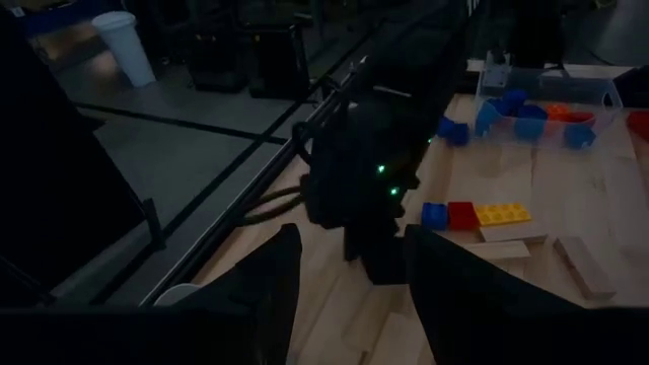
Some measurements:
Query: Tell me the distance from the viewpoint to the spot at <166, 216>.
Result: 6 feet
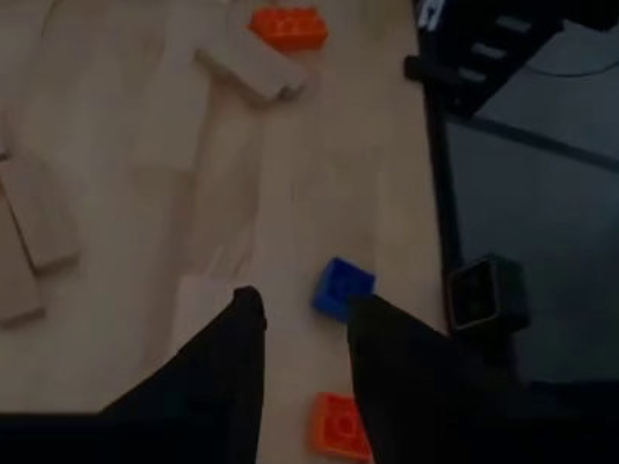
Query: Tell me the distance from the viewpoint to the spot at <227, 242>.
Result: 1 foot
